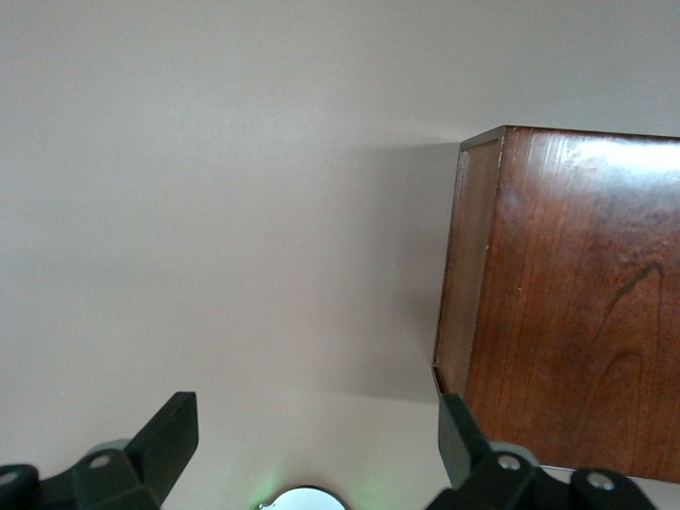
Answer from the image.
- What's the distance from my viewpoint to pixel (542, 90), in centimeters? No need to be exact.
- 55 cm.
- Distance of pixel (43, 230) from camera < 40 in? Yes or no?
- Yes.
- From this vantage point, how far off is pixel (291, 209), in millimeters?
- 618 mm.
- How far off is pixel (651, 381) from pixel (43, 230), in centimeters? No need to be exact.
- 85 cm.
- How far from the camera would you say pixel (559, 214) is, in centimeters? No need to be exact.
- 38 cm.
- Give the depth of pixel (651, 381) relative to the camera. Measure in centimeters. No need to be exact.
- 41 cm.
